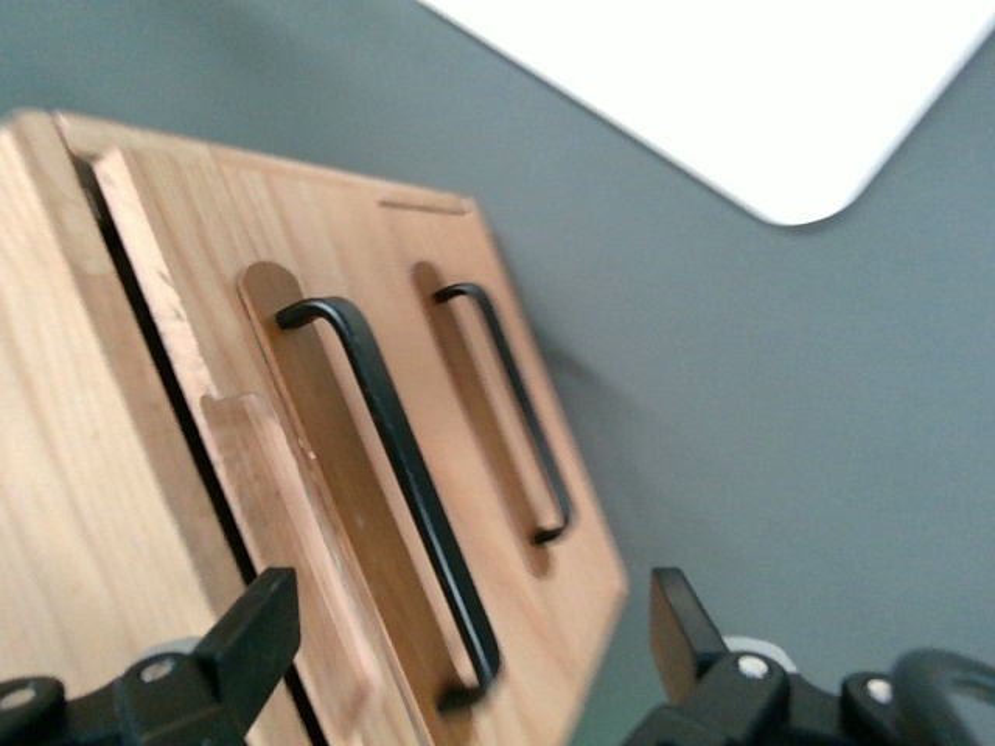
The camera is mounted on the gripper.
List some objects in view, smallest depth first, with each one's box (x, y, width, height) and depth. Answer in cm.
- wooden cabinet: [0, 113, 625, 631]; 19.8 cm
- white board: [420, 0, 575, 225]; 38.2 cm

